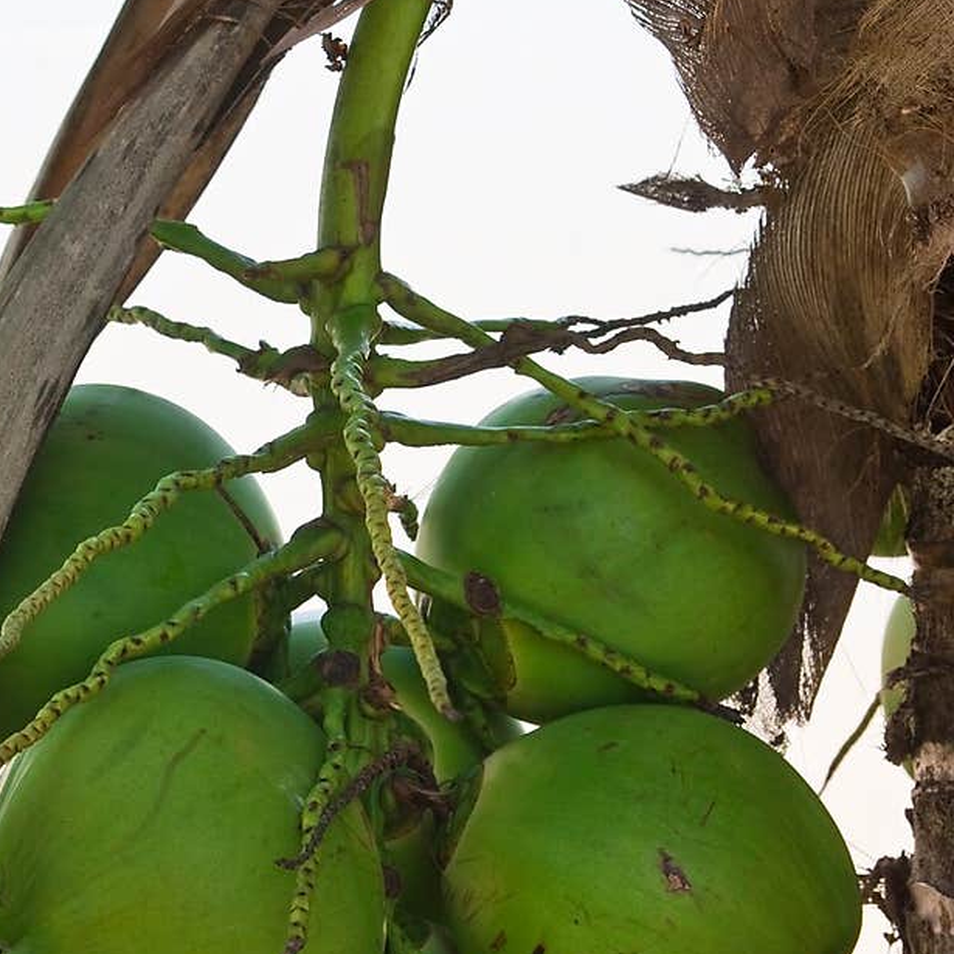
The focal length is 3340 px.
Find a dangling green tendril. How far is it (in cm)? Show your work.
Location: (644, 441)
Edges: (380, 281), (908, 596)
Apparent size = sqrt((908 - 380)^2 + (596 - 281)^2) = 615 px
True size: about 29.4 cm
Depth = focal length * true size / apparent size = 3340 * 29.4 / 615 = 159.7 cm
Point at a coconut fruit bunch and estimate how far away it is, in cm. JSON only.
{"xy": [487, 886], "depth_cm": 156.5}
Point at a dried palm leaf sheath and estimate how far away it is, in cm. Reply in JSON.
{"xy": [109, 221], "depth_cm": 161.6}
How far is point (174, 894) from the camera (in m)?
1.46
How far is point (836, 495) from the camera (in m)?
1.70
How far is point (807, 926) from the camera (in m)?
1.56
